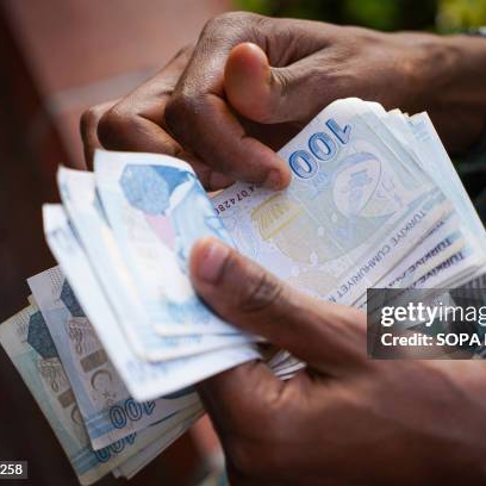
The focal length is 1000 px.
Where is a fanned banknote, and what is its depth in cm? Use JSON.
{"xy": [94, 368], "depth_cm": 35.9}
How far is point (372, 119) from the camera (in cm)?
36.6
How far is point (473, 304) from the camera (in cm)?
38.3
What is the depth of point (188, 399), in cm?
35.2
